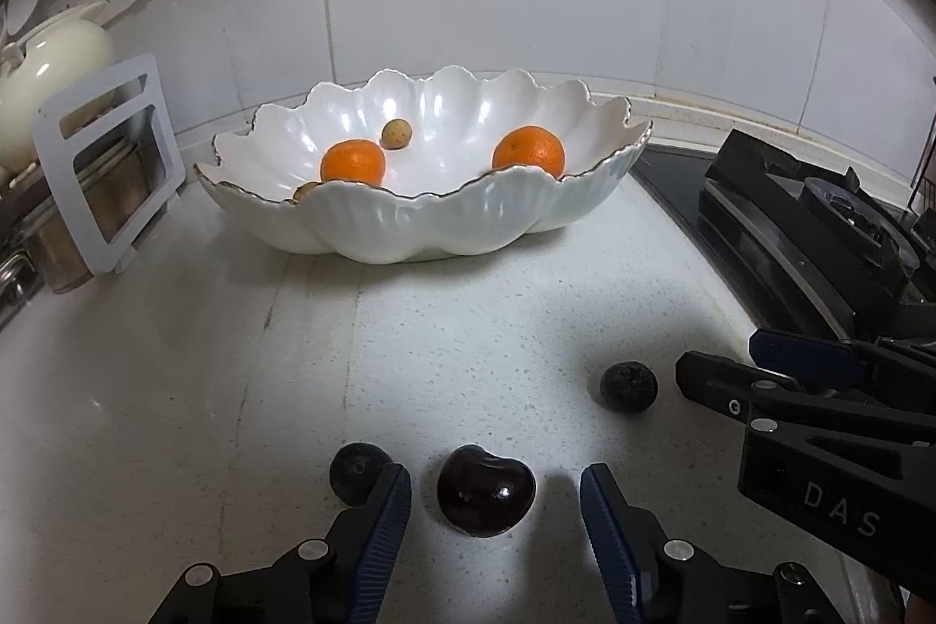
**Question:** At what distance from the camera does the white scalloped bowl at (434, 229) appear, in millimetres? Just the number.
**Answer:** 157

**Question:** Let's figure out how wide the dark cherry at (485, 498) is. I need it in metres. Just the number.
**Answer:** 0.028

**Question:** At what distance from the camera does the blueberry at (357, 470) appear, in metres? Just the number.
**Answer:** 0.123

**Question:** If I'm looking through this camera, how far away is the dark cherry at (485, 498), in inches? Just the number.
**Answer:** 4.4

